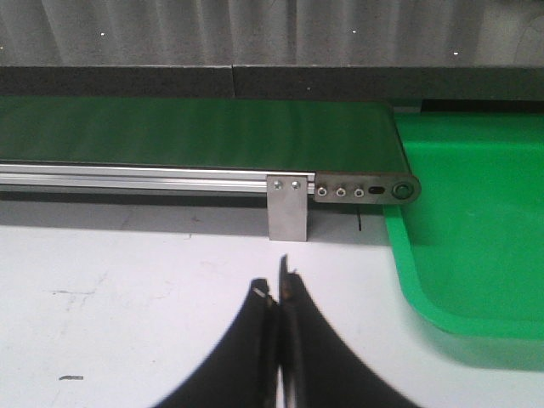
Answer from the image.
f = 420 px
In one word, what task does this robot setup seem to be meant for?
Sorting
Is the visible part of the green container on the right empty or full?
It looks empty
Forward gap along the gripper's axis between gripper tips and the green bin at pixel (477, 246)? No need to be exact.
Approx. 219 millimetres
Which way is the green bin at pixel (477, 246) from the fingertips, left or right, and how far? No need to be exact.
Right by 170 millimetres
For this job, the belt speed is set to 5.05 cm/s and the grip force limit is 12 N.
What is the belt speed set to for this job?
The belt speed is set to 5.05 cm/s.
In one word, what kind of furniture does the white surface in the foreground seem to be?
Table
